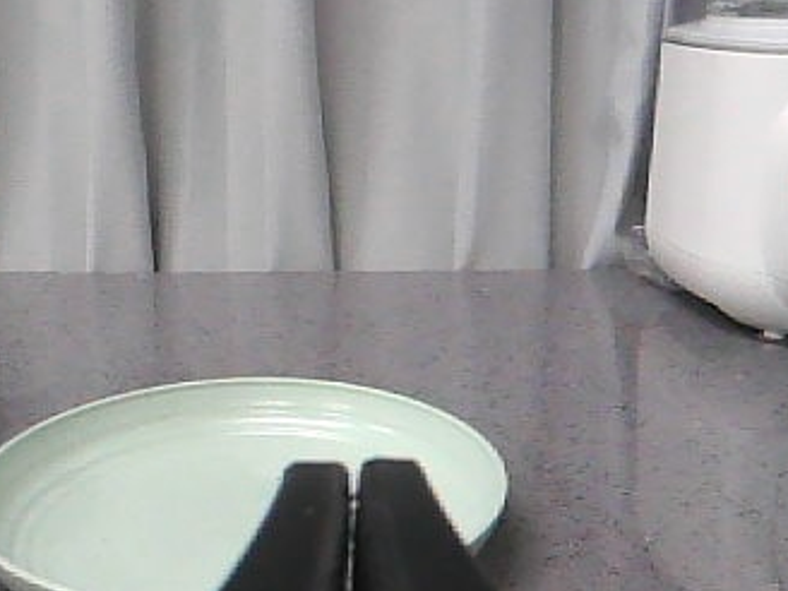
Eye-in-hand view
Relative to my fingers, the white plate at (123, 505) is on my left.
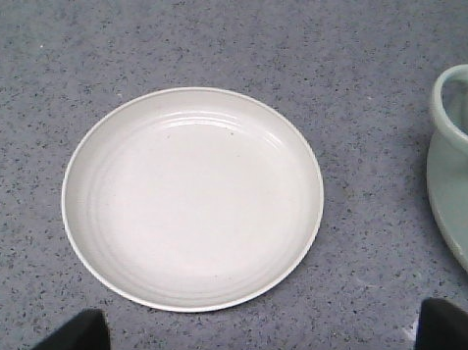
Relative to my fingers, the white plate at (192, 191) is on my left.
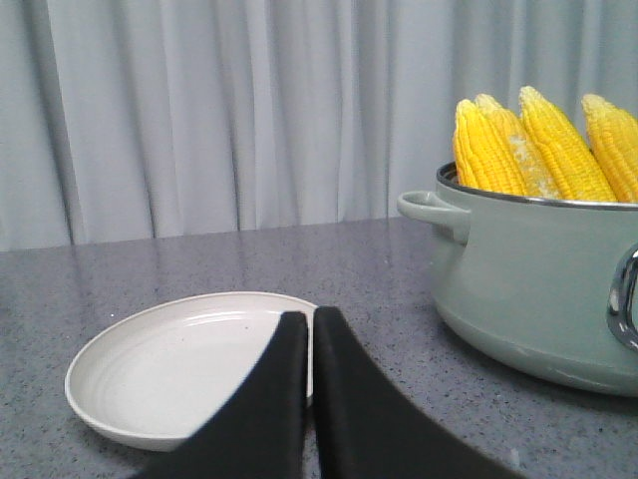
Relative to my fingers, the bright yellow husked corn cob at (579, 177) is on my right.
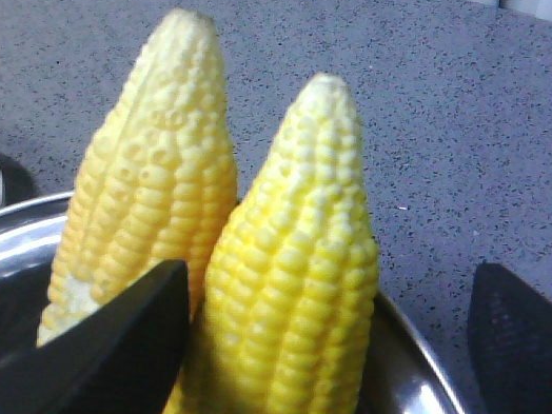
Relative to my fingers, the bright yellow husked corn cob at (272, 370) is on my left.
